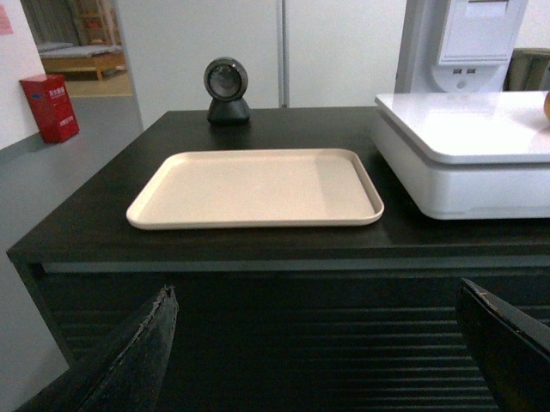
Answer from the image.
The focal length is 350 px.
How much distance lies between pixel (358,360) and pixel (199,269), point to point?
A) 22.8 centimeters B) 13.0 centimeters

A

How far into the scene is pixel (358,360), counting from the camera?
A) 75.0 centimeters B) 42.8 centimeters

B

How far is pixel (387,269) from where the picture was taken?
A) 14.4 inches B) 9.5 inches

A

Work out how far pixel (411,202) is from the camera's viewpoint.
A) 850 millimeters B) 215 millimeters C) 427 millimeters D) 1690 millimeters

C

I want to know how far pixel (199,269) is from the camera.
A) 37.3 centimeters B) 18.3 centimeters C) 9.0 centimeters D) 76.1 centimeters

A

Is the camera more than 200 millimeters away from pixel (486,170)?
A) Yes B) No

A

